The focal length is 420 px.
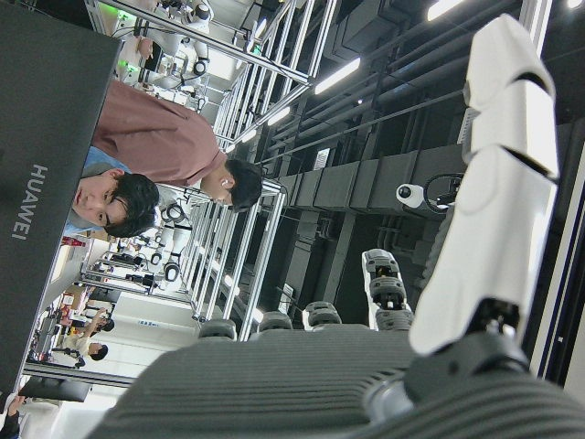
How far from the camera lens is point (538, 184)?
20.3 cm

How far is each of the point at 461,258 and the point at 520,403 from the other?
0.077m

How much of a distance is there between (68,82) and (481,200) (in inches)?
23.99

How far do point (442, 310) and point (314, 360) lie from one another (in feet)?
0.209

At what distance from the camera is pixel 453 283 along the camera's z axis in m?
0.196

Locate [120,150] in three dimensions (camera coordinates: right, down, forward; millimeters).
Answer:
(-604, -250, 1474)

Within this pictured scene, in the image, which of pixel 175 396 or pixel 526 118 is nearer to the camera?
pixel 175 396

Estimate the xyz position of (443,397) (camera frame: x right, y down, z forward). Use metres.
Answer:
(0.051, 0.060, 0.144)

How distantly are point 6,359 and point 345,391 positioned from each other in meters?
0.596

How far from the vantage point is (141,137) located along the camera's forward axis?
58.47 inches

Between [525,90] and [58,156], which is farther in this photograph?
[58,156]

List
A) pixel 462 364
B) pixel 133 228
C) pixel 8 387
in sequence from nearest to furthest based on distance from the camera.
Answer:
pixel 462 364
pixel 8 387
pixel 133 228

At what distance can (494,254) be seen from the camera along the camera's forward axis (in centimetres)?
19.0

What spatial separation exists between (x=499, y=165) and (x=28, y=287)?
61.8 centimetres

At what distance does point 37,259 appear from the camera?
59.3 cm

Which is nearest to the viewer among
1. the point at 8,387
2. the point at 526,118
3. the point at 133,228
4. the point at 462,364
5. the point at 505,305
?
the point at 462,364

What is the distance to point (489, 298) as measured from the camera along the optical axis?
0.610 ft

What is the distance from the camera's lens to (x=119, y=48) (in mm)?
631

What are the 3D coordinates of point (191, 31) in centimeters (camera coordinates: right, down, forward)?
(-52.4, -97.7, 216.9)

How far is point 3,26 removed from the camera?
1.940 ft

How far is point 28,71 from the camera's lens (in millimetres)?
595

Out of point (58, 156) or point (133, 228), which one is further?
point (133, 228)

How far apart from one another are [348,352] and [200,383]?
7.7cm
